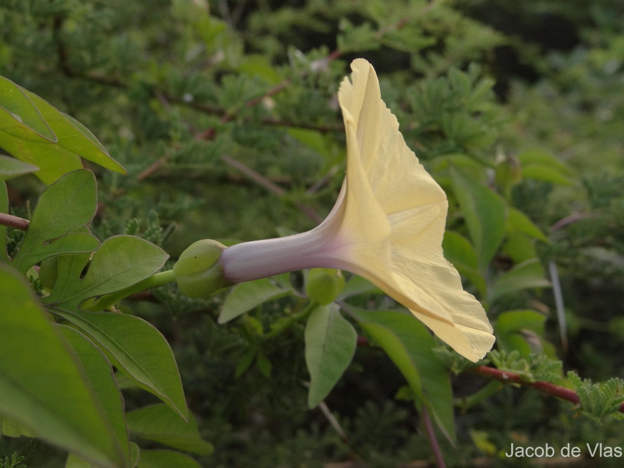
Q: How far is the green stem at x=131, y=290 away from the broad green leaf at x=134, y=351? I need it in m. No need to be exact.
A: roughly 0.01 metres
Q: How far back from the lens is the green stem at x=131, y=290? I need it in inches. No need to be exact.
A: Roughly 6 inches.
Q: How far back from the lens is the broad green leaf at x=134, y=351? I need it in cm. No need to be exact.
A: It's about 14 centimetres away.
